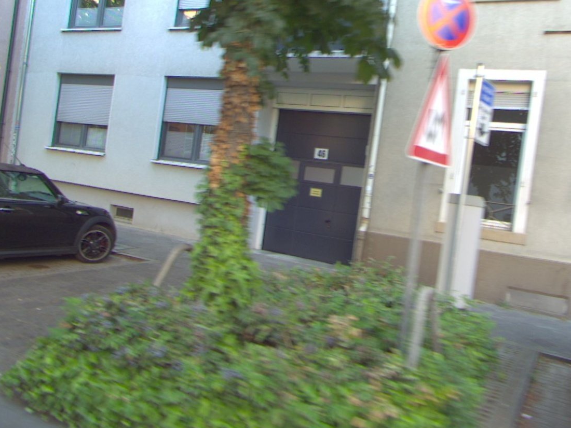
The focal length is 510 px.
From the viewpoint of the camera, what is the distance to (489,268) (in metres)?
8.36

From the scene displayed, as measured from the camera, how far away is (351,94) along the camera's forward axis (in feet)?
33.9

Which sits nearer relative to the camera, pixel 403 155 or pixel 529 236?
pixel 529 236

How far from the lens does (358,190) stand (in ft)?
33.9

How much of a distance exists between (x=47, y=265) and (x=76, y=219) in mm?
781

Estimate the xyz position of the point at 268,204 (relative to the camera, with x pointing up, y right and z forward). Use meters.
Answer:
(0.07, -0.12, 3.88)

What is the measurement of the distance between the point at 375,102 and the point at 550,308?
4.69 m

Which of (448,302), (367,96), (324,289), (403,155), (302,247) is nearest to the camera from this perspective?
(448,302)

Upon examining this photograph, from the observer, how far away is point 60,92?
14014 millimetres

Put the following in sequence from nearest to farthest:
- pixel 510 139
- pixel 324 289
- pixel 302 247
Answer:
pixel 324 289 → pixel 302 247 → pixel 510 139

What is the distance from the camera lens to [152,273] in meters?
7.93

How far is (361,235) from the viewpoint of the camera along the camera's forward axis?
371 inches

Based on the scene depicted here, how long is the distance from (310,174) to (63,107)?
7291 millimetres

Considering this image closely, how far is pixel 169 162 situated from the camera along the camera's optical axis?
478 inches

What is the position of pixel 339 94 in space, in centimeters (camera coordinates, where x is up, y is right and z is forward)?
(237, 113, 1047)

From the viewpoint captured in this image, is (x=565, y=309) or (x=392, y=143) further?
(x=392, y=143)

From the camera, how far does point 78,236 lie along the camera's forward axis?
8.18 m

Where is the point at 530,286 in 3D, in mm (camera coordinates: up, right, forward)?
(-1136, 3993, 8020)

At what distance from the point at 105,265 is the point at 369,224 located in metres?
4.60

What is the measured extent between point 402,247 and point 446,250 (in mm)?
2994

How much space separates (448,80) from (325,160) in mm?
7306

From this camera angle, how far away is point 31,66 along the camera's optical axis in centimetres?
1450

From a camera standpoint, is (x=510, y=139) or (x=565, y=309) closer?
(x=565, y=309)
